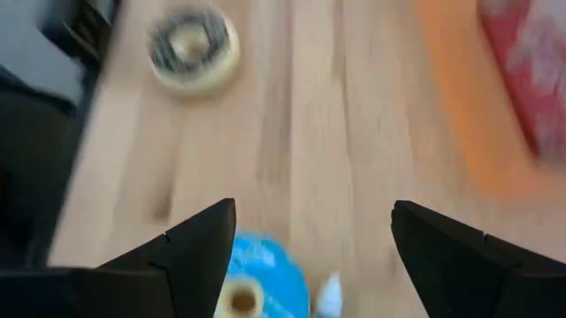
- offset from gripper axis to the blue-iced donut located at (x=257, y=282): 2.7cm left, 7.3cm down
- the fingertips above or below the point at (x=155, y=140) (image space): below
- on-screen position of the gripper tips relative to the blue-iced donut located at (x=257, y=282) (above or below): above
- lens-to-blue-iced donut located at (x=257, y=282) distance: 17.1cm
